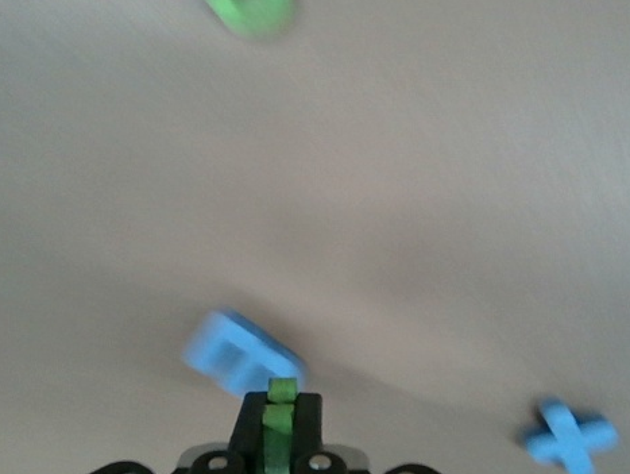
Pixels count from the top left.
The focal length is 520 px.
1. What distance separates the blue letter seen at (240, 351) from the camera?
7.2 inches
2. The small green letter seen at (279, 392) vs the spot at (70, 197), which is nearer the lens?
the small green letter seen at (279, 392)
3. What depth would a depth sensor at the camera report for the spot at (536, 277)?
6.9 inches
